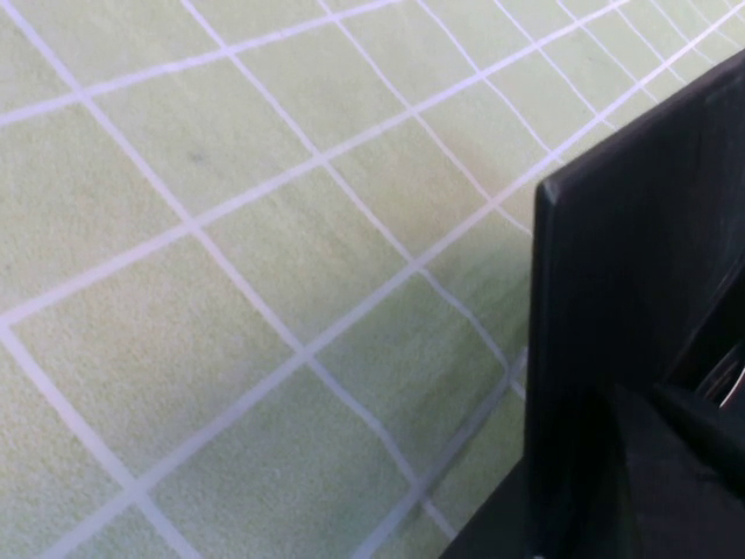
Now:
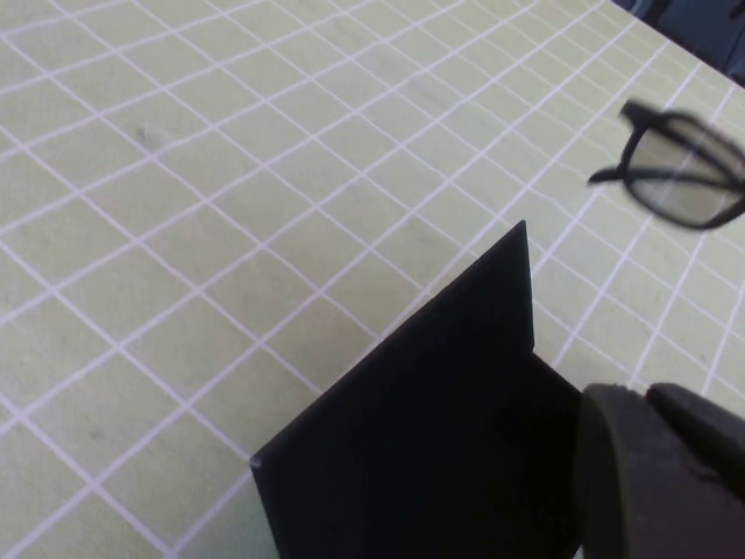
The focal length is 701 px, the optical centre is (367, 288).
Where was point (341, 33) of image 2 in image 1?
out of view
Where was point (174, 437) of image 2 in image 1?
[306, 194]
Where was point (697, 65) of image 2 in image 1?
out of view
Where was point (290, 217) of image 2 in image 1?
out of view
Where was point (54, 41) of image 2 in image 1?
out of view
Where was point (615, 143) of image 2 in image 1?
out of view
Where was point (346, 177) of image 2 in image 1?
out of view
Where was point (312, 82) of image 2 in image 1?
out of view
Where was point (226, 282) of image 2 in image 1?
[370, 23]
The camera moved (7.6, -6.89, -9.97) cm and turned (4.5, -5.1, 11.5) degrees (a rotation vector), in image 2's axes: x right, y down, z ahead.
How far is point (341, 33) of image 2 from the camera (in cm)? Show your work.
Same point in image 1: out of view, so can't triangulate
Estimated depth ≈ 55.3 cm
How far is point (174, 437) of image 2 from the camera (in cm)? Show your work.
Same point in image 1: (306, 194)
Lens distortion: small
Corrected for the turn = (306, 194) rotated by (-4.5, 5.1, -11.5) degrees = (357, 257)
Parallax in x = 357 − 174 = 183 px
Pixels from centre = 357 − 367 = -10 px
Depth = (focal length × move right − pixels from centre × move ahead) / parallax = (701 × 7.6 − (-10) × (-9.97)) / 183 = (5327.6 − 99.7) / 183 = 5227.9 / 183 = 28.6 cm
